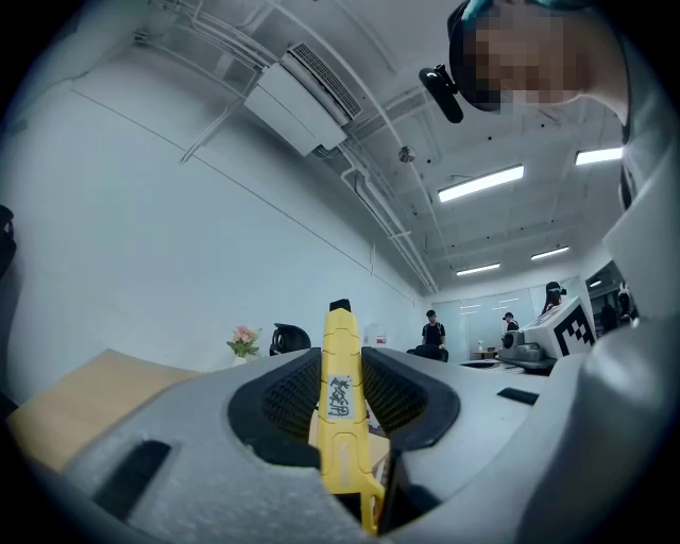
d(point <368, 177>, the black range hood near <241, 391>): no black range hood in view
the knife distance from viewpoint: 0.2 feet
point <220, 150> to point <397, 207> dist: 8.2 feet
